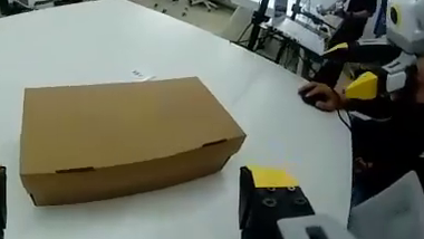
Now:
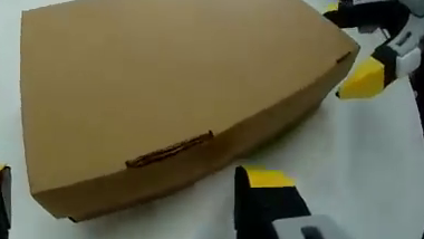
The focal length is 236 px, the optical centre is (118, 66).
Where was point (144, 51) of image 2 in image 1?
[79, 125]
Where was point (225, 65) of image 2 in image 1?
[116, 138]
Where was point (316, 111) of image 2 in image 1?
[213, 173]
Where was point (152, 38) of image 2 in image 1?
[86, 118]
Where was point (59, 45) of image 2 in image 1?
[42, 114]
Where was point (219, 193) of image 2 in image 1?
[118, 207]
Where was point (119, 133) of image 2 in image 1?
[57, 157]
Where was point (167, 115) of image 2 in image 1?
[78, 155]
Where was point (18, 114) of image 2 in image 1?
[14, 142]
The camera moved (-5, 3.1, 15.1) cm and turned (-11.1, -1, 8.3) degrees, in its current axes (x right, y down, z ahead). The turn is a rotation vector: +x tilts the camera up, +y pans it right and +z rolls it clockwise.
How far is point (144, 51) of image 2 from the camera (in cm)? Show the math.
Same point in image 1: (79, 125)
Lens distortion: small
Corrected for the turn = (79, 125) rotated by (11.1, 1, -8.3) degrees = (90, 83)
Disparity in x = 90 - 144 = -54 px
Pixels from centre = 90 - 118 = -28 px
Depth = (focal length · move right - pixels from centre · move ahead) / disparity = (236 · (-5) - (-28) · 15.1) / (-54) = (-1180 - (-422.8)) / (-54) = -757.2 / (-54) = 14.0 cm
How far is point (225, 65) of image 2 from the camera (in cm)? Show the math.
Same point in image 1: (116, 138)
Lens distortion: too large to triangulate
Depth by eye ≈ 12.5 cm
